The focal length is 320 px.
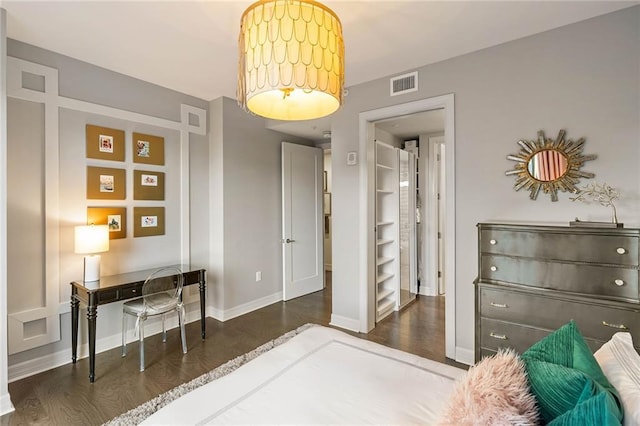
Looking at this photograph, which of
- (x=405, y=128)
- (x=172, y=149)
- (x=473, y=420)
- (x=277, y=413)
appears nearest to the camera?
(x=473, y=420)

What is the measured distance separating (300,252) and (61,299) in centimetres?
283

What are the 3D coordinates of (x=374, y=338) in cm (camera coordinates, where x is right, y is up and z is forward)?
(57, -131, 331)

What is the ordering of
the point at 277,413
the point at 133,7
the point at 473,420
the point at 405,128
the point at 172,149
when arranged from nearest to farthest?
1. the point at 473,420
2. the point at 277,413
3. the point at 133,7
4. the point at 172,149
5. the point at 405,128

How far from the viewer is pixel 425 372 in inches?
55.7

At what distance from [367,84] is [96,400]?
3.57m

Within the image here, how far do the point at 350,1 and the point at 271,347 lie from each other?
288 centimetres

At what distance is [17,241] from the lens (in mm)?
2535

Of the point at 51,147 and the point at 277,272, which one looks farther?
the point at 277,272

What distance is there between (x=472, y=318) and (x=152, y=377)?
2.71m

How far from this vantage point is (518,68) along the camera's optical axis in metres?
2.53

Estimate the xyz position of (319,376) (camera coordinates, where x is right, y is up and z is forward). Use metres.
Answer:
(0.00, -0.71, 1.38)

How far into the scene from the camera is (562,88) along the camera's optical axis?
2.36 metres

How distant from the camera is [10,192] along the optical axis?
98.1 inches

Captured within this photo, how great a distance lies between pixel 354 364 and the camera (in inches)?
58.7

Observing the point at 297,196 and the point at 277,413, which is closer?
the point at 277,413

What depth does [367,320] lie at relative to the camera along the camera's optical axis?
3439 millimetres

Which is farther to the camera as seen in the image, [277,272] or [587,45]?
[277,272]

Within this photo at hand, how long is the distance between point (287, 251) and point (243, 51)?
132 inches

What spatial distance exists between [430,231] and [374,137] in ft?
6.62

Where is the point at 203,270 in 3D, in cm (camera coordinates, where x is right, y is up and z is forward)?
(-123, -61, 336)

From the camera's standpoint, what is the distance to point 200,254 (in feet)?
12.7

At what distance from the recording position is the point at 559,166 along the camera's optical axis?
7.69 feet
